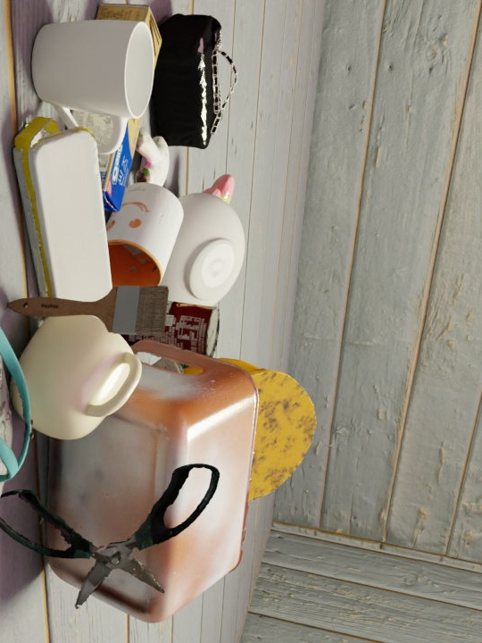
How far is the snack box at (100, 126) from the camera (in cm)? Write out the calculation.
Edge pixels: (146, 5), (105, 211)
Real span ≈ 21.0 cm
Apparent span = sqrt((146 - 105)^2 + (211 - 5)^2) = 210 px
Focal length ≈ 820 px
Depth = focal length * real span / apparent span = 820 * 21.0 / 210 = 82.0 cm
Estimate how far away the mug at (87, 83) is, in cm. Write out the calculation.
Edge pixels: (100, 20), (100, 154)
Real span ≈ 11.9 cm
Apparent span = 154 - 20 = 134 px
Depth = focal length * real span / apparent span = 820 * 11.9 / 134 = 72.8 cm
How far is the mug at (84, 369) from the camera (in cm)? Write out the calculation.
Edge pixels: (20, 365), (141, 365)
Real span ≈ 11.2 cm
Apparent span = 141 - 20 = 121 px
Depth = focal length * real span / apparent span = 820 * 11.2 / 121 = 75.9 cm
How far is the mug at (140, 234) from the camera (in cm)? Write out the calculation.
Edge pixels: (156, 184), (121, 285)
Real span ≈ 12.3 cm
Apparent span = sqrt((156 - 121)^2 + (285 - 184)^2) = 107 px
Depth = focal length * real span / apparent span = 820 * 12.3 / 107 = 94.3 cm
